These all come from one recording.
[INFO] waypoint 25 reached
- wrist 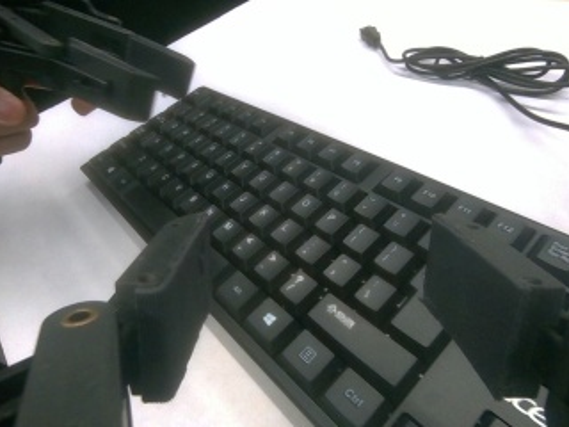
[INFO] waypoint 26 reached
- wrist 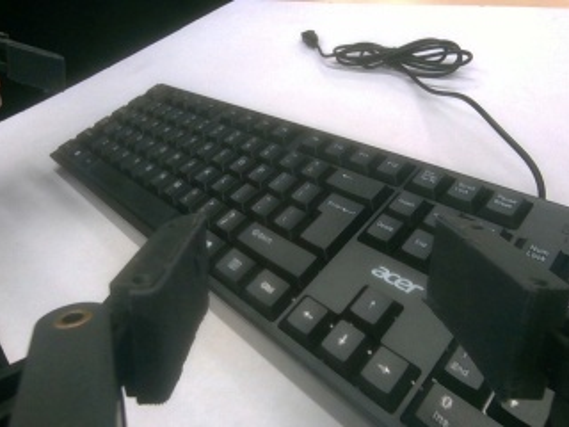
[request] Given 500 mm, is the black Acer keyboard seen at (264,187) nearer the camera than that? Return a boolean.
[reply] True
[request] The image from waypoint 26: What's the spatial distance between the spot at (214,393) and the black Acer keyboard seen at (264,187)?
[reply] 116 mm.
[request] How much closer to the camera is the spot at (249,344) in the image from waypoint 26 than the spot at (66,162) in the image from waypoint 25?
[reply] 163 mm.
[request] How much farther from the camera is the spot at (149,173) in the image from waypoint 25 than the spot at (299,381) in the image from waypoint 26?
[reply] 106 mm.
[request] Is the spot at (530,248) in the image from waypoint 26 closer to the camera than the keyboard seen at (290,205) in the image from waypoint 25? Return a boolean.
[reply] True
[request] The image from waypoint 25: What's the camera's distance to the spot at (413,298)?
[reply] 157 mm.
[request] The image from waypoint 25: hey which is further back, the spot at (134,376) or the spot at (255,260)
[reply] The spot at (255,260).
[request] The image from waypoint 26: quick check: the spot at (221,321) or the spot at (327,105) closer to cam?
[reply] The spot at (221,321).
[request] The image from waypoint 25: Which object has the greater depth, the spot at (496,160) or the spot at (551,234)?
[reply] The spot at (496,160).
